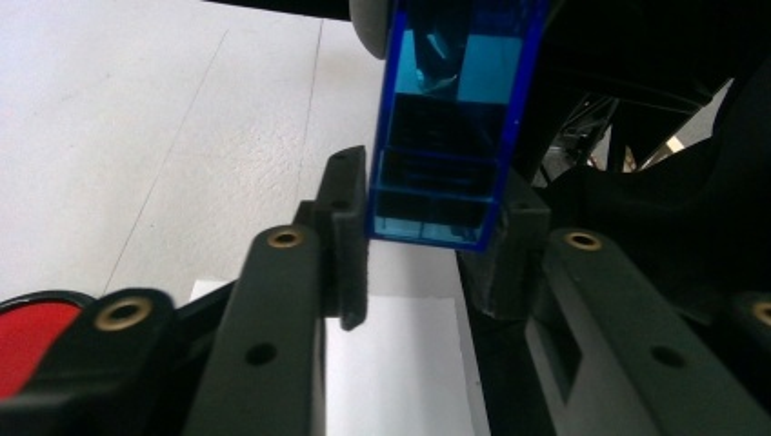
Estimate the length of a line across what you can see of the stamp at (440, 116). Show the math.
True span ≈ 2.8 cm
Endpoints: (380, 109), (519, 127)
Span in pixels = √((519 − 380)² + (127 − 109)²) = 140 px
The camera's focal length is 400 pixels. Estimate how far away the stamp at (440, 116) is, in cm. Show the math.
Depth = focal length × true span / span in pixels = 400 × 2.8 / 140 = 8.0 cm
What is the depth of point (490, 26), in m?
0.07
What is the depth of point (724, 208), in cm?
21.6
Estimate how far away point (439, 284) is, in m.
0.25
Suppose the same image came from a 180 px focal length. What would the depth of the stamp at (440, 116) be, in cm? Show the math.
Depth = focal length × true span / span in pixels = 180 × 2.8 / 140 = 3.6 cm
